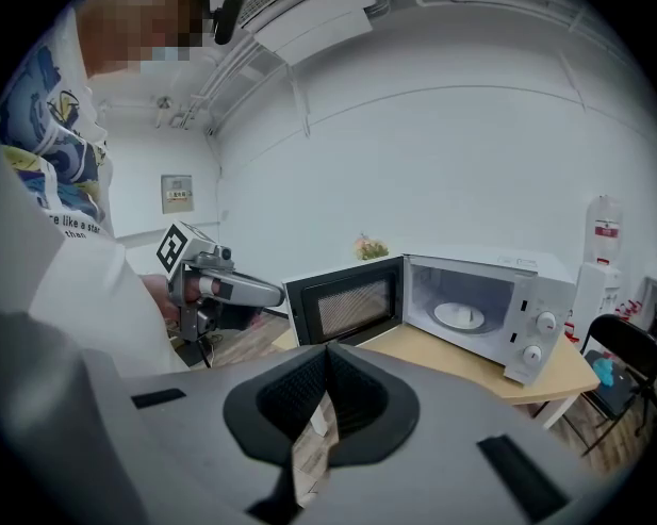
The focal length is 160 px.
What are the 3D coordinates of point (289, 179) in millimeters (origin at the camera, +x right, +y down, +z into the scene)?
(-386, -816, 1453)

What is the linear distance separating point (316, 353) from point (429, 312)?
0.52 m

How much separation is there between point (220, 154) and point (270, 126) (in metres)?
1.22

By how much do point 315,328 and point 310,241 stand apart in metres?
1.12

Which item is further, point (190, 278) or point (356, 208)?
point (356, 208)

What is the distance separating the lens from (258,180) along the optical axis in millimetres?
1667

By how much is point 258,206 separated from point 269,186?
27.2 cm

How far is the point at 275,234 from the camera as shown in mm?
1637

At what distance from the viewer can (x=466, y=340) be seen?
320mm

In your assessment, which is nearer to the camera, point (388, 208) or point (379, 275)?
point (379, 275)

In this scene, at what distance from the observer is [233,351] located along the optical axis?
1.38 m

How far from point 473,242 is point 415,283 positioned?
0.75 meters

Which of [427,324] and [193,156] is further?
[193,156]

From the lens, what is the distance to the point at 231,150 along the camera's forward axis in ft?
6.16

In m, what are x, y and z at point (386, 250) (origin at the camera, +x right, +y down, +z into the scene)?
(0.241, -0.049, 0.653)

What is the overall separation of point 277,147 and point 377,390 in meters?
2.00

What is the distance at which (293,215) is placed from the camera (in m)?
1.48

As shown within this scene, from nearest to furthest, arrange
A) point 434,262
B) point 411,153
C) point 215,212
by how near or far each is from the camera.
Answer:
point 434,262 → point 411,153 → point 215,212

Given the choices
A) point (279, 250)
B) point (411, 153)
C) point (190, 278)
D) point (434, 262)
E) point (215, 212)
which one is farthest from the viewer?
point (215, 212)

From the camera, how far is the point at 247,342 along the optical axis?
1.52 m

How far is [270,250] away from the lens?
1703 millimetres

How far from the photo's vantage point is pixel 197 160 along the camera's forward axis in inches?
70.41

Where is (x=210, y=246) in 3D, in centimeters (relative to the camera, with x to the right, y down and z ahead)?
(-16.8, -2.3, 19.8)
